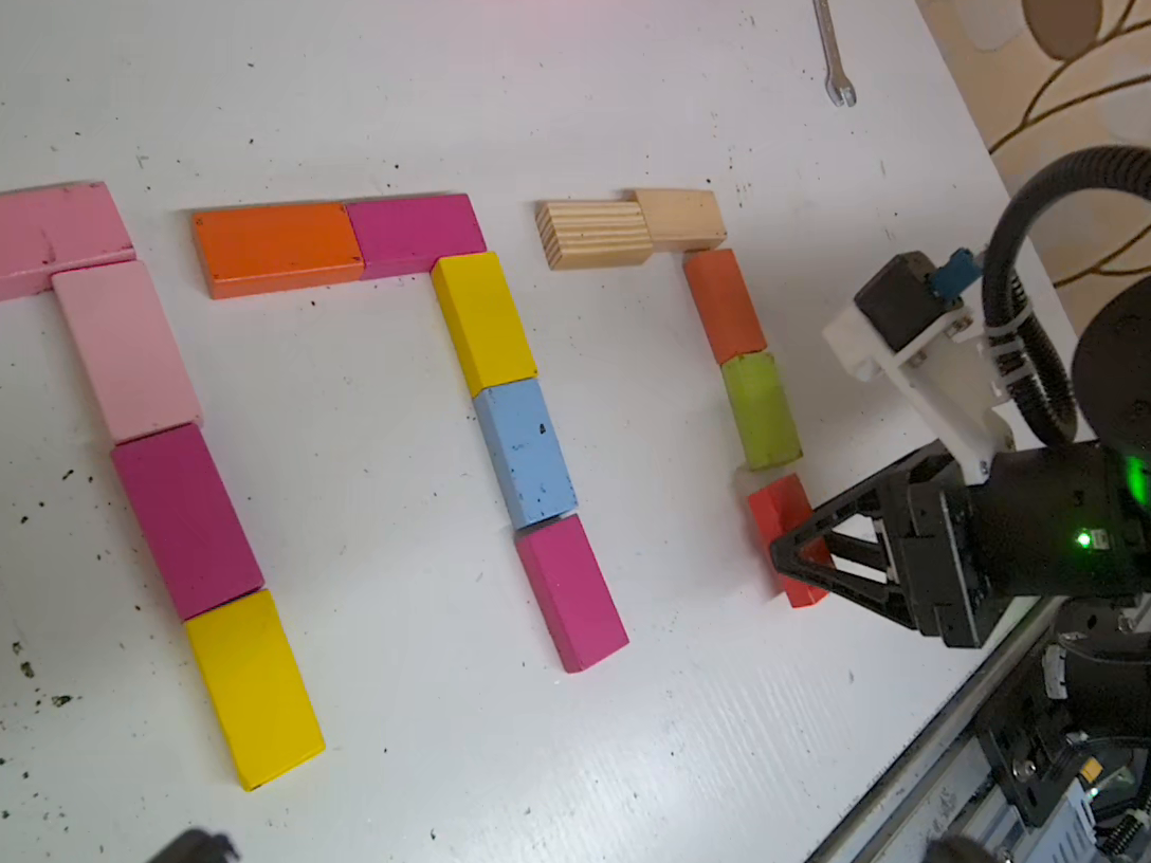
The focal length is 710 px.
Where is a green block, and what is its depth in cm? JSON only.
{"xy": [756, 393], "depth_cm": 39.7}
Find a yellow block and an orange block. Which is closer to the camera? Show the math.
Yellow block: at (235, 636), depth ≈ 24.4 cm
Orange block: at (270, 248), depth ≈ 28.5 cm
Compare the depths: 24.4 < 28.5
Answer: yellow block
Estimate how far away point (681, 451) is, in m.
0.38
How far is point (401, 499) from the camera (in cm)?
29.8
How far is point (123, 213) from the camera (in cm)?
27.5
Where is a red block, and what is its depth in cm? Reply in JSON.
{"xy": [778, 508], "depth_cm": 39.1}
